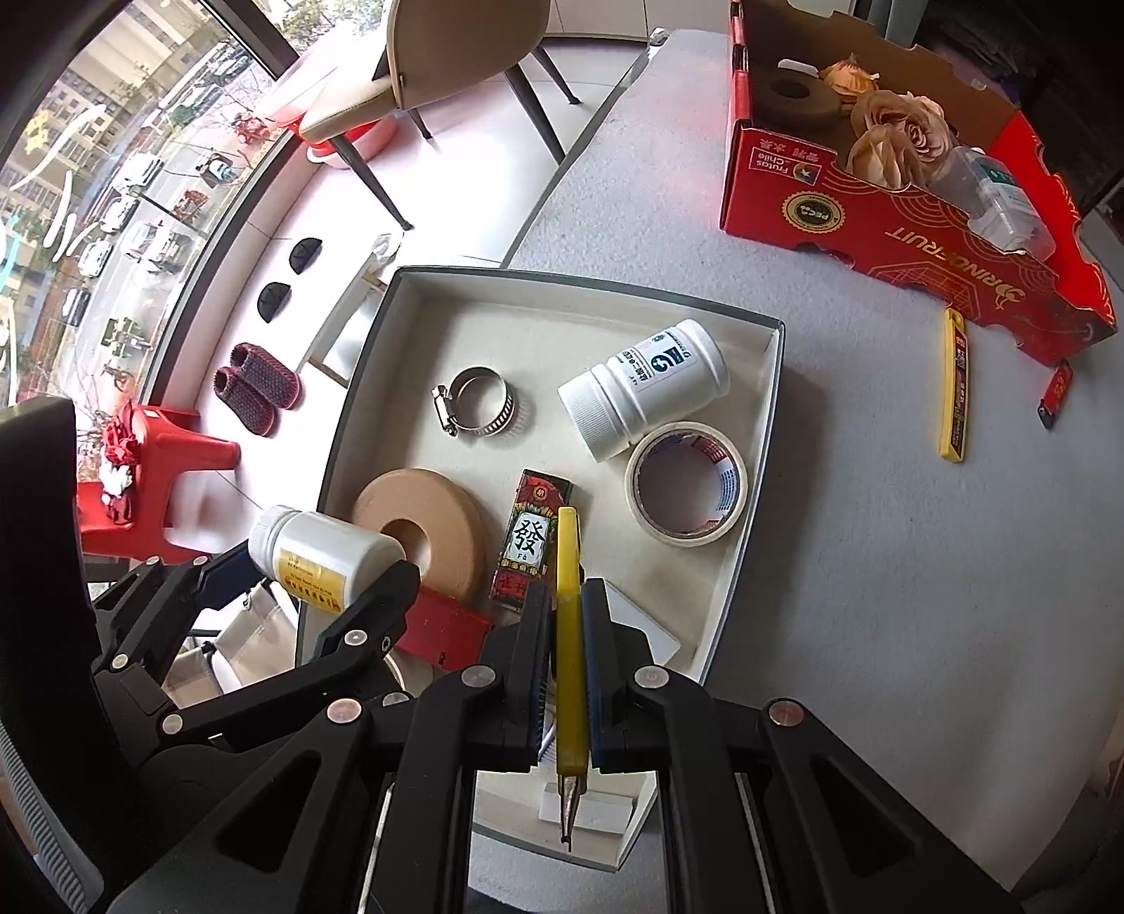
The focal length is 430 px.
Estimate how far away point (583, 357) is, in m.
0.210
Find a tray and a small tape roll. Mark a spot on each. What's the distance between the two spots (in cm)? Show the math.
Tray: at (540, 328), depth ≈ 21.6 cm
Small tape roll: at (685, 480), depth ≈ 19.6 cm
Gap across the image ≈ 10.4 cm
Depth gap = 21.6 - 19.6 = 2.0 cm
Distance = sqrt(gap across the image^2 + depth gap^2) = sqrt(10.4^2 + 2.0^2) = 10.6 cm
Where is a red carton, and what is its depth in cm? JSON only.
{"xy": [790, 192], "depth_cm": 15.5}
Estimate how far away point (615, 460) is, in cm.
20.1
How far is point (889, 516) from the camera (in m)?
0.179
